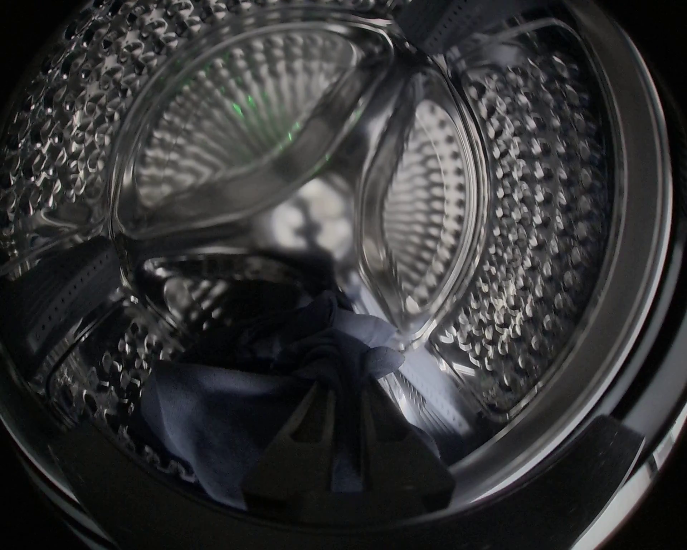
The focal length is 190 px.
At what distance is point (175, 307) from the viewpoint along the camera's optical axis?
0.19 meters

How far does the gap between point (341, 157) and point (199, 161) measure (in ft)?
0.47

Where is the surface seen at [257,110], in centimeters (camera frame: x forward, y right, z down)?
(13.7, -8.6, -16.2)

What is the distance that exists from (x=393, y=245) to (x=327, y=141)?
0.441 ft

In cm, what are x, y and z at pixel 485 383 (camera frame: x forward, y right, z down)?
(18.8, 18.9, 14.7)

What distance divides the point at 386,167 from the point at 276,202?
11.2cm

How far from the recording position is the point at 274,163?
0.479 feet

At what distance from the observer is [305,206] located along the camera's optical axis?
0.538 feet

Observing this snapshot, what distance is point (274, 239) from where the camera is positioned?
172 millimetres

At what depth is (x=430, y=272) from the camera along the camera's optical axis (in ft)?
0.89

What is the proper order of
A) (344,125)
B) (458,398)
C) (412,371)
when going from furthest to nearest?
1. (412,371)
2. (458,398)
3. (344,125)

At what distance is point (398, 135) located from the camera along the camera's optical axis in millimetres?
164

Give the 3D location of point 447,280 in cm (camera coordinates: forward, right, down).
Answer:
(26.7, 16.2, 1.1)

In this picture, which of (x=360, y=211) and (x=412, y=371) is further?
(x=412, y=371)

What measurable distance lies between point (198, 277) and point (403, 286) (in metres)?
0.27

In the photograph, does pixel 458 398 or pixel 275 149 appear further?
pixel 458 398

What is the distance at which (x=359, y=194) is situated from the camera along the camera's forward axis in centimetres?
16.8

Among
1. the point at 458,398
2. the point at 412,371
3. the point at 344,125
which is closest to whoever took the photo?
the point at 344,125

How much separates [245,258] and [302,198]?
8.4cm

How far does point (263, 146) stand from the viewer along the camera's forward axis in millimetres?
144

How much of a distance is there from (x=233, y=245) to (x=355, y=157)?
147 mm

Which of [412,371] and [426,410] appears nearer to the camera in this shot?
[426,410]

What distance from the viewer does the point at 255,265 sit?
7.18 inches
